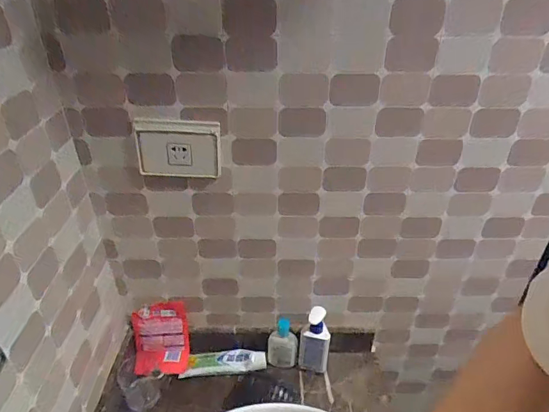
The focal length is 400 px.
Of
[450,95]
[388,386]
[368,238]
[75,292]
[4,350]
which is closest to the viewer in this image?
[4,350]

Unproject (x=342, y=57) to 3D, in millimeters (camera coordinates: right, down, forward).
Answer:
(112, -244, 655)

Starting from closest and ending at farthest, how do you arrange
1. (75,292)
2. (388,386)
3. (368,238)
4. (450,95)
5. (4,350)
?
1. (4,350)
2. (450,95)
3. (75,292)
4. (368,238)
5. (388,386)

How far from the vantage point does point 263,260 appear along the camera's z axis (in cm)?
77.3

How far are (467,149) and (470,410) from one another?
1.337ft

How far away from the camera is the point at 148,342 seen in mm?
852

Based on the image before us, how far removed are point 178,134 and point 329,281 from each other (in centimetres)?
40.9

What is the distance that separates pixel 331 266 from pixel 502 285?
346 mm

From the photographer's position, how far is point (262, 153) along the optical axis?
0.643m

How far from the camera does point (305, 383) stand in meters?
0.826

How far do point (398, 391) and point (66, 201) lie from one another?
2.843ft

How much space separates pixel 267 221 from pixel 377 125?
0.252 meters

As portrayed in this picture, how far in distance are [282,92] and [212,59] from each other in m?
0.111

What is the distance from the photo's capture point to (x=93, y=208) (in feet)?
2.306

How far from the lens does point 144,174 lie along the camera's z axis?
2.185 feet

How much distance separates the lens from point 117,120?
620 millimetres

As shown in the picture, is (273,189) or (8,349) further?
(273,189)

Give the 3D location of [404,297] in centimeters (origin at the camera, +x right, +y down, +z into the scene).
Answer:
(27.0, 19.0, 82.5)

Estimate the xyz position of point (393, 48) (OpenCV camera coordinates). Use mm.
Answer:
(179, -236, 600)

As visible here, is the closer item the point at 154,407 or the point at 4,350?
the point at 4,350

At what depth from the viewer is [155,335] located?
85.4 centimetres

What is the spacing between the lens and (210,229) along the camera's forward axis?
28.76 inches

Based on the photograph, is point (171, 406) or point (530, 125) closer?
point (530, 125)
